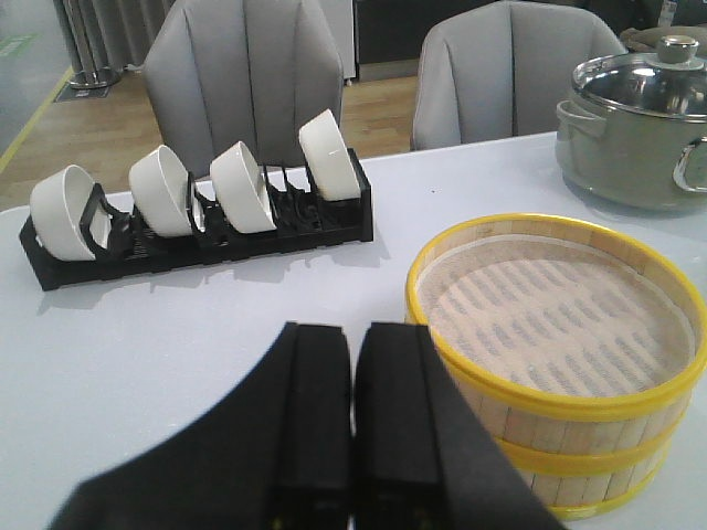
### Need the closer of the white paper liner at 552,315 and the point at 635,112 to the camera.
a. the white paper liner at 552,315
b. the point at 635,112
a. the white paper liner at 552,315

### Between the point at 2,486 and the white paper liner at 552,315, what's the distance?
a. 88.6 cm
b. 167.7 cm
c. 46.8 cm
c. 46.8 cm

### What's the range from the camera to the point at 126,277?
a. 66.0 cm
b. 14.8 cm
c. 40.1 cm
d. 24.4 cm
a. 66.0 cm

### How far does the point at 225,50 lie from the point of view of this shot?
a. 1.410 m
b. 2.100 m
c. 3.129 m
a. 1.410 m

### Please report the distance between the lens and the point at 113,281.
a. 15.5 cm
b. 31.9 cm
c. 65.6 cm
c. 65.6 cm

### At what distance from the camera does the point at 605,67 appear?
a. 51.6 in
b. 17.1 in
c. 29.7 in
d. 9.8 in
c. 29.7 in

